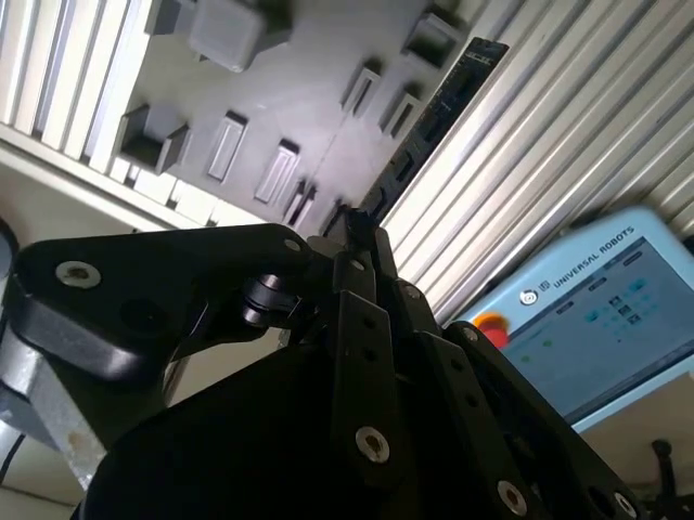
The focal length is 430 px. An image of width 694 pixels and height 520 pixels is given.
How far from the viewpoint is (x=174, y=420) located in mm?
61

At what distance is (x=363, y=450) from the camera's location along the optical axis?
62 millimetres

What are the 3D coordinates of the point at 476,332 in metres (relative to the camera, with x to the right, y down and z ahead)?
(0.037, 0.020, 0.120)

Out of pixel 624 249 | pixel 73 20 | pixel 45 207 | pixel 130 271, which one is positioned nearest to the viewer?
pixel 130 271

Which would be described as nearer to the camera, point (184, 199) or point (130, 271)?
point (130, 271)

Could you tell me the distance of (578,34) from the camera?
317 mm

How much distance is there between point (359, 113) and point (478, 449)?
1.012 ft

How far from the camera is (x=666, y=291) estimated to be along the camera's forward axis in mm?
398

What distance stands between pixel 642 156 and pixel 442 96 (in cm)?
30.6

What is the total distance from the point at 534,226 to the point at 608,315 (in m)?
0.119

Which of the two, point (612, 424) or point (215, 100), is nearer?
point (215, 100)

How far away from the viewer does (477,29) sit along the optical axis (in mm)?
317

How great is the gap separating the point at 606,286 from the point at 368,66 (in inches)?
11.56

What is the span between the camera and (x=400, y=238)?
1.333 ft

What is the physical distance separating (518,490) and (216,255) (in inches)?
2.81

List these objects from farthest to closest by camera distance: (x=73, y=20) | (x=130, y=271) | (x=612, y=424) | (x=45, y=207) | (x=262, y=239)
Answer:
(x=612, y=424) > (x=45, y=207) > (x=73, y=20) > (x=262, y=239) > (x=130, y=271)

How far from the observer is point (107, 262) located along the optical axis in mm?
76

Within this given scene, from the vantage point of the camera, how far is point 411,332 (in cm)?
10.5

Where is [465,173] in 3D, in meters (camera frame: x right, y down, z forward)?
(0.104, -0.074, 0.373)

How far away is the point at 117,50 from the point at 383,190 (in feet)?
0.935

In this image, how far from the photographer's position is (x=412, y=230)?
40.2 cm

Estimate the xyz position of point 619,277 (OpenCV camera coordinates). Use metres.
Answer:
(0.253, 0.017, 0.392)

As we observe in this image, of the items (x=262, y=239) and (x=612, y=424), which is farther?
(x=612, y=424)
